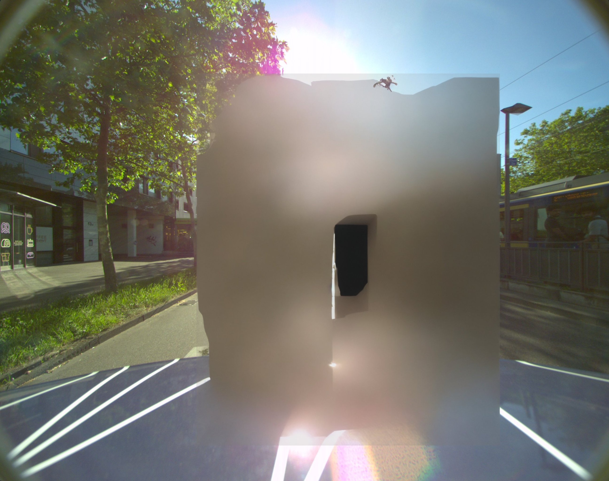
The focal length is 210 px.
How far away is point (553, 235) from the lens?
452 centimetres

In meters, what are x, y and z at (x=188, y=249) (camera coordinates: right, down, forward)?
(-12.96, 0.67, 23.61)

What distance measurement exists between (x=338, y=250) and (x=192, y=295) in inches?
782

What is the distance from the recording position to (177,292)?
6437 mm

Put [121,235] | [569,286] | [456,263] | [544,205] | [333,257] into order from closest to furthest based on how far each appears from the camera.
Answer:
1. [569,286]
2. [456,263]
3. [544,205]
4. [333,257]
5. [121,235]

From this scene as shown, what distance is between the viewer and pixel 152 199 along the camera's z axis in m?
19.8

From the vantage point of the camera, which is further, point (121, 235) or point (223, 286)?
point (121, 235)

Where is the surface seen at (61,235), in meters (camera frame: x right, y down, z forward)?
(-15.19, -0.45, 13.30)

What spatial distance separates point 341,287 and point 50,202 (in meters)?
17.7

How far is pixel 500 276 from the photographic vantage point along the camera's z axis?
223 inches

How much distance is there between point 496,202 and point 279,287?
10.5 meters

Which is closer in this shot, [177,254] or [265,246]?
[177,254]

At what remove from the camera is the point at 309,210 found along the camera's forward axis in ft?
181

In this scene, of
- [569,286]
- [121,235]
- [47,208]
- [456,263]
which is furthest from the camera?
[121,235]

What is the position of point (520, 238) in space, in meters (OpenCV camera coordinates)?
(8.68, -0.15, 8.65)

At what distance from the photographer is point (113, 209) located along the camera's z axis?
2293 centimetres

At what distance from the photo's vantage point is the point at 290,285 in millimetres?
8065

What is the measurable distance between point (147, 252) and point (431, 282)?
26.7m

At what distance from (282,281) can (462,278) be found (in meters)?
6.07

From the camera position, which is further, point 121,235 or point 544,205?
point 121,235

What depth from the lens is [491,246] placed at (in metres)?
6.74

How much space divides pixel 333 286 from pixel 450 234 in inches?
180

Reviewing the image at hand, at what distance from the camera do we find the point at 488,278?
20.0 ft
